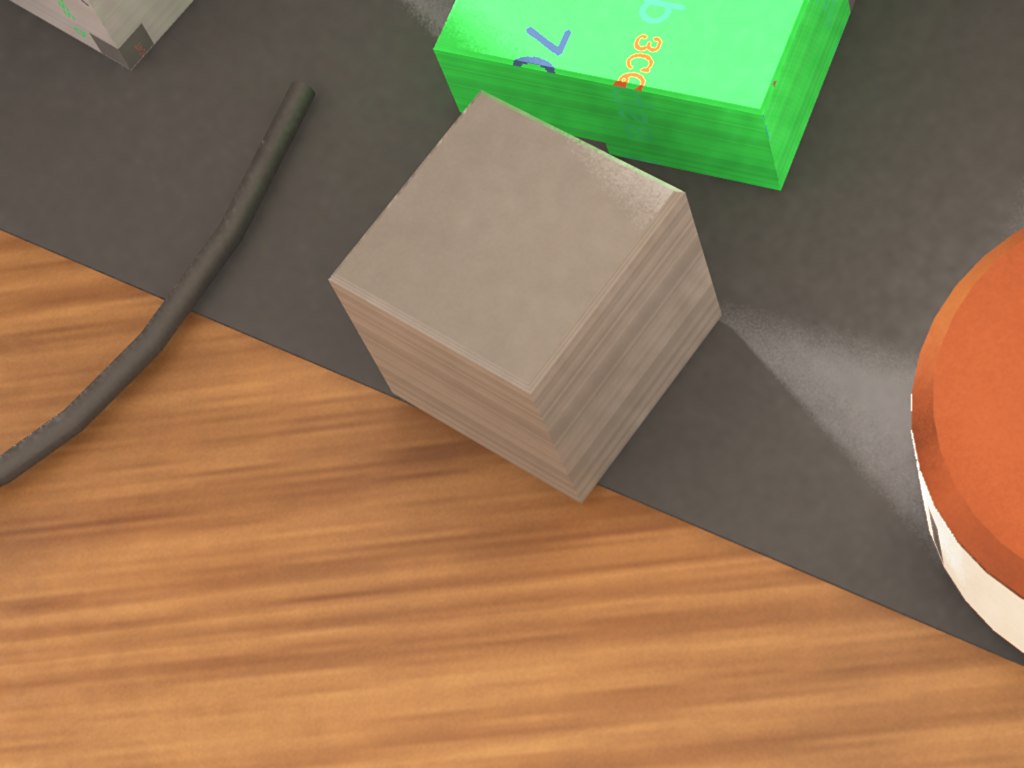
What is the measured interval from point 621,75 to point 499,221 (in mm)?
50

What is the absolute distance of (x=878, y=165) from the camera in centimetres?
47.7

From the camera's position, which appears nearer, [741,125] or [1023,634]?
[1023,634]

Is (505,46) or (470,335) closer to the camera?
(470,335)

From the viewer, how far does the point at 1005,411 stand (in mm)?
407

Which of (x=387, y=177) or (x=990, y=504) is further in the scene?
(x=387, y=177)

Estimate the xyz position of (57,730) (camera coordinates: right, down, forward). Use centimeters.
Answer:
(-8.6, 6.6, 46.0)

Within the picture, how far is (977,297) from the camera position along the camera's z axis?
1.372ft

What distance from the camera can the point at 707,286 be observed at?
45.5 cm

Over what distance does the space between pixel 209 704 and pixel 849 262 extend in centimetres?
14.9

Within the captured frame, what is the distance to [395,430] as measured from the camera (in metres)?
0.474

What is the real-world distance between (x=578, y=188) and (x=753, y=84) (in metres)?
0.047

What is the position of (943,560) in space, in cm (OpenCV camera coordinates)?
(7.6, 3.1, 42.5)

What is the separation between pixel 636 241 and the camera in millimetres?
425

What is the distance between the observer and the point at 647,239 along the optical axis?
1.398 ft

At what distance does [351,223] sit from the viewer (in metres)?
0.499

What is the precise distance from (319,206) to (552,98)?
0.057 metres
